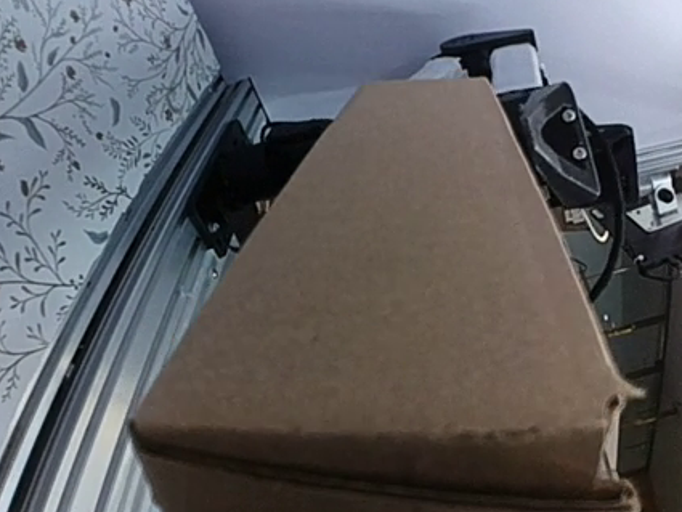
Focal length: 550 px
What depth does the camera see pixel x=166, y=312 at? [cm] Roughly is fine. 45 centimetres.
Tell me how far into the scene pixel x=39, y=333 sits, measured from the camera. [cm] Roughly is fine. About 31 centimetres from the camera.
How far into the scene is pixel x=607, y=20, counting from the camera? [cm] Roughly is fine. About 64 centimetres from the camera.
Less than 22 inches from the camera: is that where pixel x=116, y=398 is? yes
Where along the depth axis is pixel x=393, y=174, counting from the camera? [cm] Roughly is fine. 10 centimetres from the camera.
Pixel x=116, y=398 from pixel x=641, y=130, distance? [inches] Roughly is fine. Close to 31 inches.
